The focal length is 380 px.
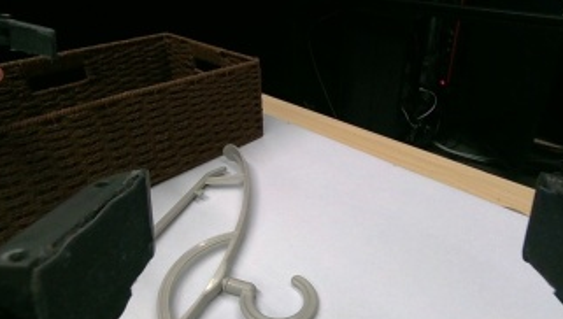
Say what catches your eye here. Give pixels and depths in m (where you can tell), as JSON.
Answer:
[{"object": "hanger", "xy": [237, 233]}, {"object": "basket", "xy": [104, 125], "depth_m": 0.420}]

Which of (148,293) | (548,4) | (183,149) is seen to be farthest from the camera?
(548,4)

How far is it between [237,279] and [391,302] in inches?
5.38

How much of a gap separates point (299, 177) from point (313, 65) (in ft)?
4.002

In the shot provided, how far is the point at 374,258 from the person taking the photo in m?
0.368

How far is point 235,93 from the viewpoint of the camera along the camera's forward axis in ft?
1.759

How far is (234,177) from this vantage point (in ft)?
1.620

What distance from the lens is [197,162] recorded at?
1.728 ft

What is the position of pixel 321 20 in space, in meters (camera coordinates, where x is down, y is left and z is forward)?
(-0.578, -0.168, 1.561)

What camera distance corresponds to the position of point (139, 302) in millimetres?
338

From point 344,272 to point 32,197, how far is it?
12.59 inches

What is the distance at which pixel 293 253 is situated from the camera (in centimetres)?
38.0

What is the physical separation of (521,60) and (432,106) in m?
0.445

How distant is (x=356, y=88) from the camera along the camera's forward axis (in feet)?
5.497

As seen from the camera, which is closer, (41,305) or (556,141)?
(41,305)

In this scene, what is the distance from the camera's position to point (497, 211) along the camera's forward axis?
415mm

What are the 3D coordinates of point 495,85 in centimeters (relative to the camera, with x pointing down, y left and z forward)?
(-30.9, -88.7, 152.6)

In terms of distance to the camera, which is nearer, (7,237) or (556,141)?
(7,237)
